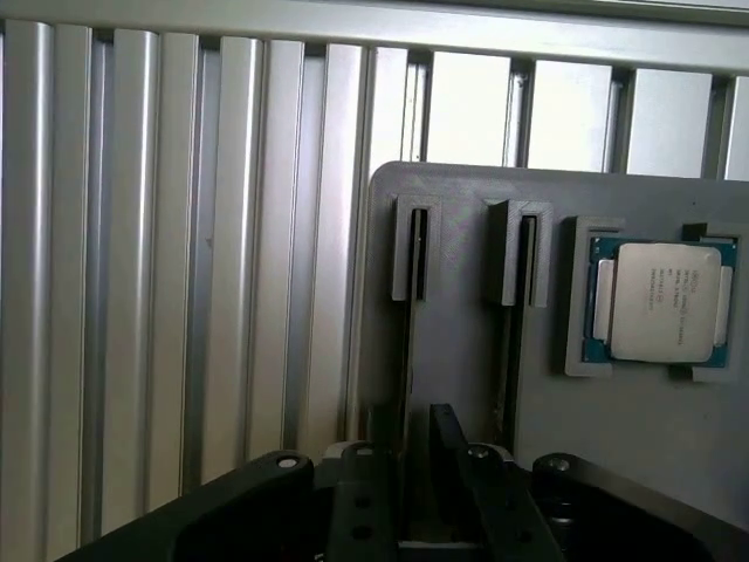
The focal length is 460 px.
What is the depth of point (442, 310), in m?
0.173
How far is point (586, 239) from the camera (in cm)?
16.4
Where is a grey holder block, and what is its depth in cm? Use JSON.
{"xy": [589, 227], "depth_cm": 16.2}
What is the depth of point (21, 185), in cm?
17.6
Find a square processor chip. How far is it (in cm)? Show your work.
Pixel: (659, 299)
Endpoints: (589, 299), (728, 305)
Size in the image = √((728 − 589)² + (305 − 299)²) = 139 px
True size ≈ 5.0 cm
Distance from the camera = focal length × true size ÷ size in the image = 460 × 5.0 ÷ 139 = 16.5 cm
